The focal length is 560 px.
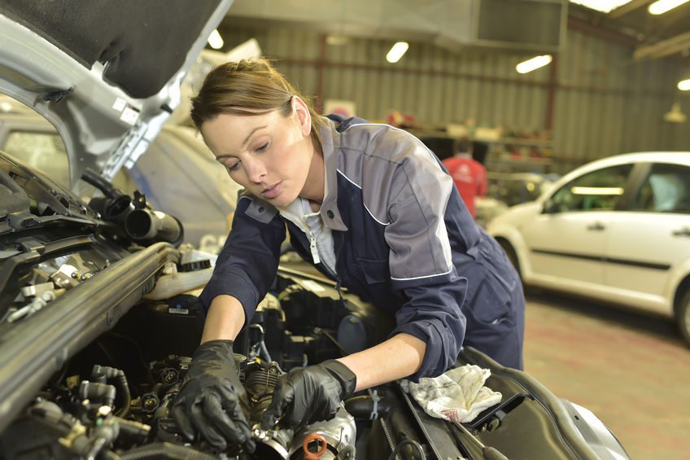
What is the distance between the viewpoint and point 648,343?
4180 millimetres

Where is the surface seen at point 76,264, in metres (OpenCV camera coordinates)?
(-0.62, 0.08, 1.29)

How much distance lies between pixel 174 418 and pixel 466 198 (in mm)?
5259

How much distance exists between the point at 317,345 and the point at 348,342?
0.43ft

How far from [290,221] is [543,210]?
4158 mm

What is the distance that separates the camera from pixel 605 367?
362cm

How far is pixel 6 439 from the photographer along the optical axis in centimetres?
68

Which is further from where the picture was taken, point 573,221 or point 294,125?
point 573,221

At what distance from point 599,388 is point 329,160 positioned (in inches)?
105

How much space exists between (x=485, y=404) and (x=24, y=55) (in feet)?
4.52

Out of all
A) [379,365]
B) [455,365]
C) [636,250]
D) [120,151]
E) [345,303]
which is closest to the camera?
[379,365]

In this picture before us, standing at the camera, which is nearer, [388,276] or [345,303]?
[388,276]

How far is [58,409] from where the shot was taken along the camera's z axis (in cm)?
76

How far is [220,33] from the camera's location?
1112 cm

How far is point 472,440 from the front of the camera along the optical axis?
43.6 inches

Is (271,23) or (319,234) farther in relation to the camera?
(271,23)

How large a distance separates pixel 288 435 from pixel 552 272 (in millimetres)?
4536

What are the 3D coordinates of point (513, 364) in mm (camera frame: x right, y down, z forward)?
(517, 413, 1709)

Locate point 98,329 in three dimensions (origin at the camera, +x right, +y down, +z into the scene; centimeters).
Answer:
(-42, 17, 94)

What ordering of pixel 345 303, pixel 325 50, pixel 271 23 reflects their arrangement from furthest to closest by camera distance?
pixel 325 50, pixel 271 23, pixel 345 303

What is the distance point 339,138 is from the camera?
142 cm

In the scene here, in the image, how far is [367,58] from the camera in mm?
11898

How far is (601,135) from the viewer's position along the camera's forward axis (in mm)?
12531
